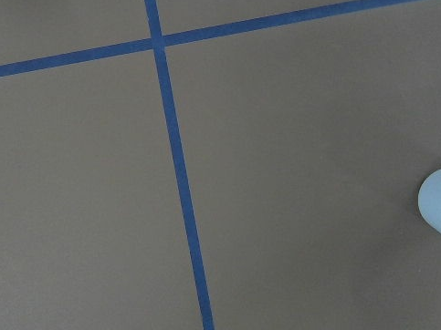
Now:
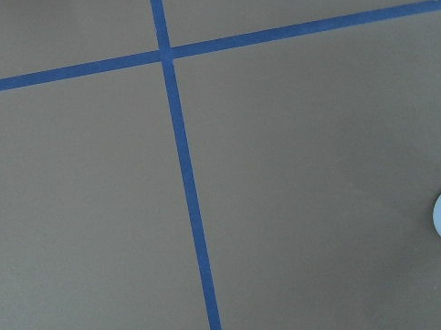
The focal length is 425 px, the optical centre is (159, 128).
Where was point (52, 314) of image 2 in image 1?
[47, 294]
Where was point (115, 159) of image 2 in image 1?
[108, 144]
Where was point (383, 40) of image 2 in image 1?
[370, 29]
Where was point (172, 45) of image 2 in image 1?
[163, 33]
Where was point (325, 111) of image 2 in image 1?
[313, 98]
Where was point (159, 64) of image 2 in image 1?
[151, 51]
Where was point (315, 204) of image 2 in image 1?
[303, 189]
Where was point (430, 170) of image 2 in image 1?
[415, 155]
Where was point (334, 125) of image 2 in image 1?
[322, 111]
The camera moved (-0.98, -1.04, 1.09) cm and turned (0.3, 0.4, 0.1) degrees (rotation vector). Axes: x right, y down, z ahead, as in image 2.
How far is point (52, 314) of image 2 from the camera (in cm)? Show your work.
Same point in image 1: (47, 294)
Lens distortion: small
With the camera's turn undone = (47, 294) rotated by (-0.3, -0.4, -0.1) degrees = (44, 297)
Disparity in y = 297 - 314 = -17 px
Pixels from centre = 297 - 128 = 169 px
Depth = (focal length × move down - pixels from centre × move ahead) / disparity = (425 × (-1.04) - 169 × 1.09) / (-17) = (-442 - 184.21) / (-17) = -626.21 / (-17) = 36.8 cm
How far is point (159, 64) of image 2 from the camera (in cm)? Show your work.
Same point in image 1: (151, 51)
Lens distortion: small
With the camera's turn undone = (151, 51) rotated by (-0.3, -0.4, -0.1) degrees = (148, 53)
Disparity in x = 148 - 159 = -11 px
Pixels from centre = 148 - 159 = -11 px
Depth = (focal length × move right - pixels from centre × move ahead) / disparity = (425 × (-0.98) - (-11) × 1.09) / (-11) = (-416.5 - (-11.99)) / (-11) = -404.51 / (-11) = 36.8 cm
